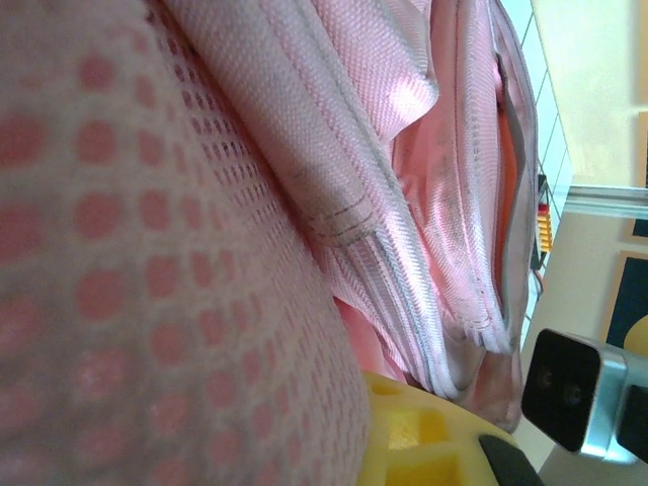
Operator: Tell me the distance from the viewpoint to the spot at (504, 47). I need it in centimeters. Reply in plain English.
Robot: Seen from the camera, the spot at (504, 47) lies at a depth of 25.4 centimeters.
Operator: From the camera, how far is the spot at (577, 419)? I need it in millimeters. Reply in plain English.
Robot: Looking through the camera, the spot at (577, 419) is about 154 millimeters away.
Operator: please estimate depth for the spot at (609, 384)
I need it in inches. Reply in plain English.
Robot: The spot at (609, 384) lies at roughly 5.8 inches from the camera.
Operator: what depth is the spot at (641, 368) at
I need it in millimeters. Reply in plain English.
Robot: The camera sees the spot at (641, 368) at a depth of 142 millimeters.
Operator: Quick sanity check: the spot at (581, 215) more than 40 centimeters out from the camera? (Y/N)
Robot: Y
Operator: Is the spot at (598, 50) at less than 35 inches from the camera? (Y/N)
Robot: Y
